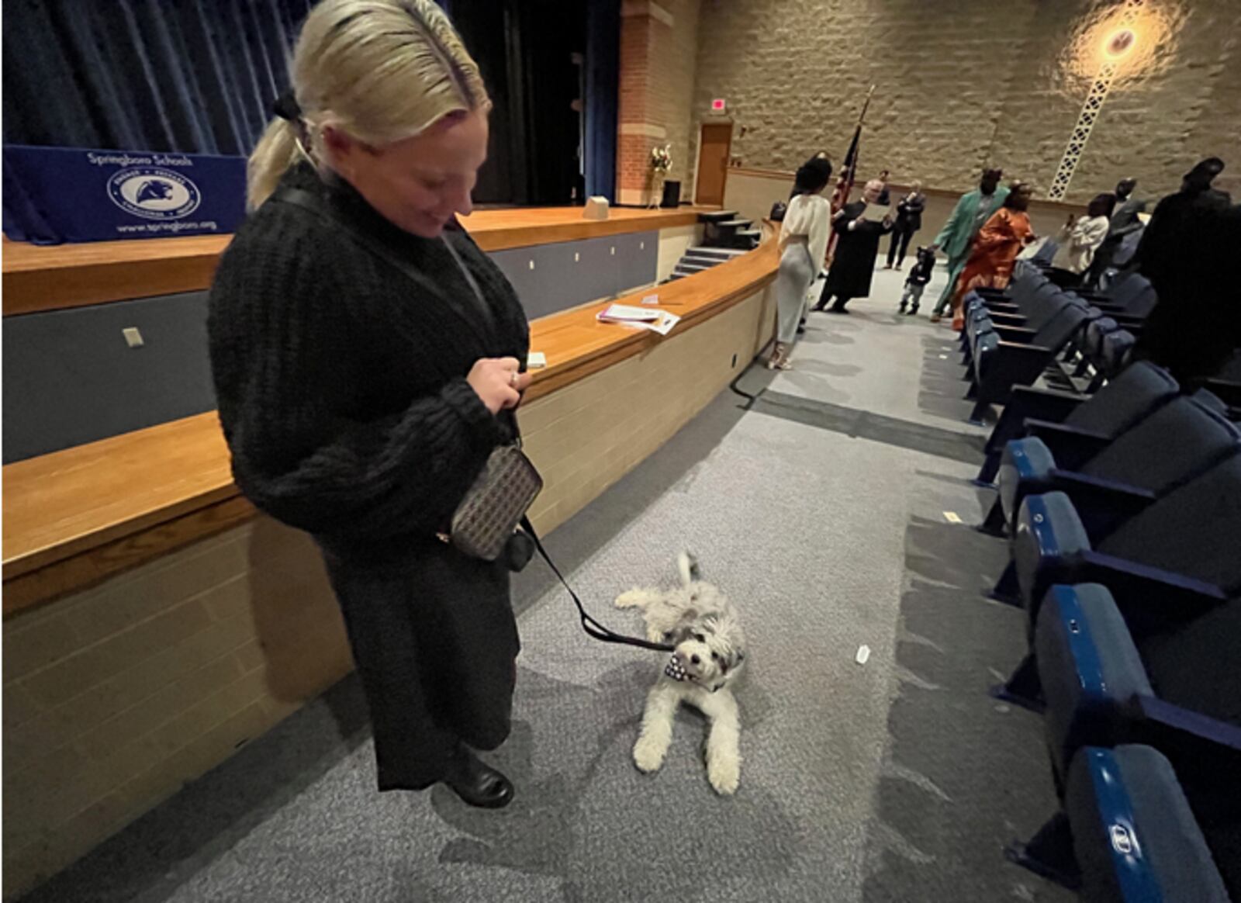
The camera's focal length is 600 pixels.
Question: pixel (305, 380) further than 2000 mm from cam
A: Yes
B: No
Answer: B

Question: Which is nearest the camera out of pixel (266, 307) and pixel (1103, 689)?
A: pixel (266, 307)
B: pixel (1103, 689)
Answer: A

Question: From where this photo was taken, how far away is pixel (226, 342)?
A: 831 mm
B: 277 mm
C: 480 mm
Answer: A

